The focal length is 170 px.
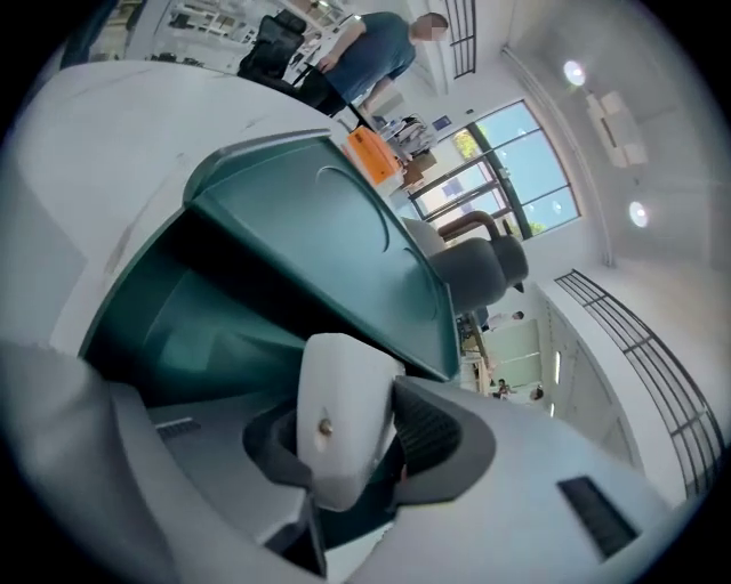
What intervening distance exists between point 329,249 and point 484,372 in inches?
140.67

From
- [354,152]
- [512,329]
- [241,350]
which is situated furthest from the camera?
[512,329]

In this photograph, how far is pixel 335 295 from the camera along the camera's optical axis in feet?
0.273

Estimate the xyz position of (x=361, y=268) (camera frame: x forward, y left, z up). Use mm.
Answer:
(109, 5, 15)

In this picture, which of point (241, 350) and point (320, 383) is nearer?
point (320, 383)

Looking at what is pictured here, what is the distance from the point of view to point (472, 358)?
322.2cm

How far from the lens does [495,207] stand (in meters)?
3.509

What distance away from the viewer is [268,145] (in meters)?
0.061

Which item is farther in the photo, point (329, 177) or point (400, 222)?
point (400, 222)

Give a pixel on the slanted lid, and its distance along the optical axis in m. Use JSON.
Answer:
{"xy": [307, 227], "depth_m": 0.083}

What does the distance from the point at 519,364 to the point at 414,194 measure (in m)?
6.020

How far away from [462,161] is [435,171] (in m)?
0.714

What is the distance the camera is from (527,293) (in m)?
3.716

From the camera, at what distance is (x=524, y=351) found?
402.6 cm

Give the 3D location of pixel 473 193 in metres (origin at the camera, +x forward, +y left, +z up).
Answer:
(3.590, -2.591, 2.488)

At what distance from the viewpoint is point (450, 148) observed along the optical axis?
3303 mm

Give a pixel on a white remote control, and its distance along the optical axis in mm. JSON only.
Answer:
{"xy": [330, 418], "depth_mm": 60}

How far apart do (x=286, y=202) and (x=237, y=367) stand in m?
0.100

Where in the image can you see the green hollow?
(193, 307)

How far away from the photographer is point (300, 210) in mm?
82
